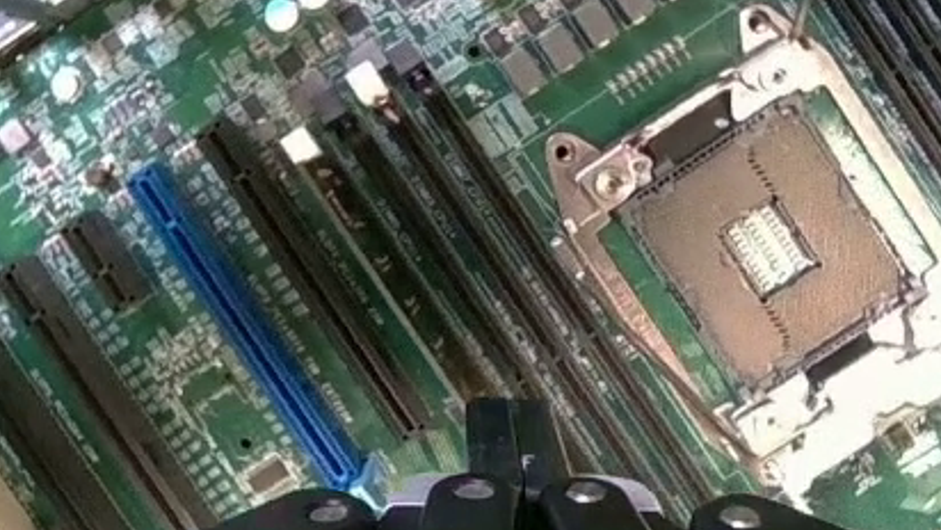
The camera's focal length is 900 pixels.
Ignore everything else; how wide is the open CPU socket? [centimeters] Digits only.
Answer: 7.9
